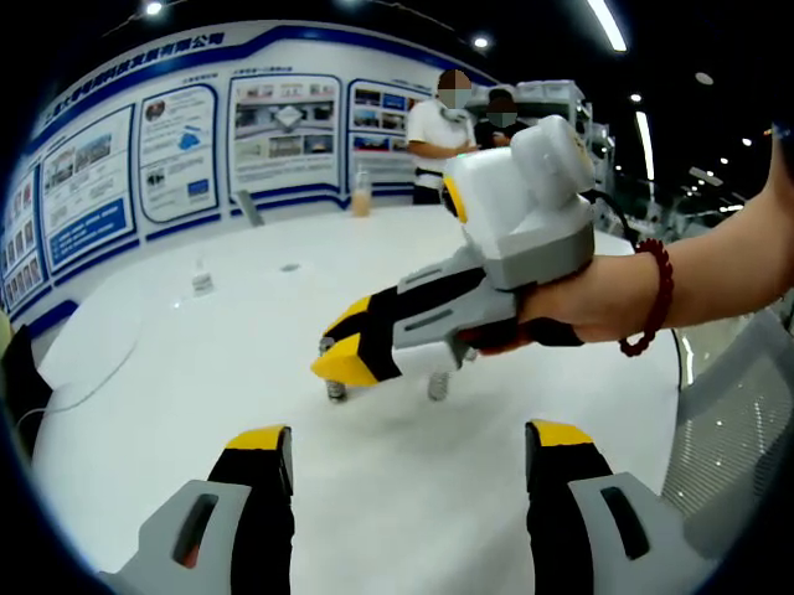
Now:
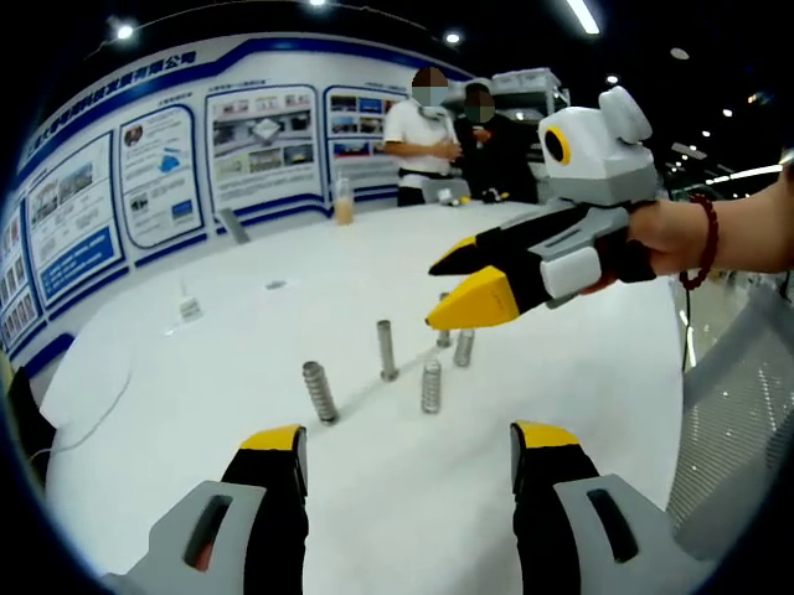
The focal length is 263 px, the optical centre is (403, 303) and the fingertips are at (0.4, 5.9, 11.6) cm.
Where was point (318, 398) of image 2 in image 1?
[329, 375]
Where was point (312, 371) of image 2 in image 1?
[327, 347]
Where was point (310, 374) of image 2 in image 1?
[325, 350]
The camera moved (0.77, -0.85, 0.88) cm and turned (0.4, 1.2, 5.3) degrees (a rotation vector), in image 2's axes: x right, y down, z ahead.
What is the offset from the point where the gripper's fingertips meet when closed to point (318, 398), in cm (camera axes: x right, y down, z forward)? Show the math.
In image 1: (329, 375)
Lens distortion: too large to triangulate
Depth ~ 17.5 cm
Right of the camera ~ -6.2 cm
Down from the camera ~ 6.9 cm
Offset = (right, down, depth) - fingertips = (-6.2, 6.9, 17.5) - (0.4, 5.9, 11.6) = (-6.6, 1.0, 5.9) cm
Between the fingers? no
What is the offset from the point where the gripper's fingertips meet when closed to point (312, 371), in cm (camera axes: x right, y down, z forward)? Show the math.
In image 1: (327, 347)
Lens distortion: too large to triangulate
Depth ~ 16.5 cm
Right of the camera ~ -6.1 cm
Down from the camera ~ 4.5 cm
Offset = (right, down, depth) - fingertips = (-6.1, 4.5, 16.5) - (0.4, 5.9, 11.6) = (-6.5, -1.4, 4.9) cm
Between the fingers? no
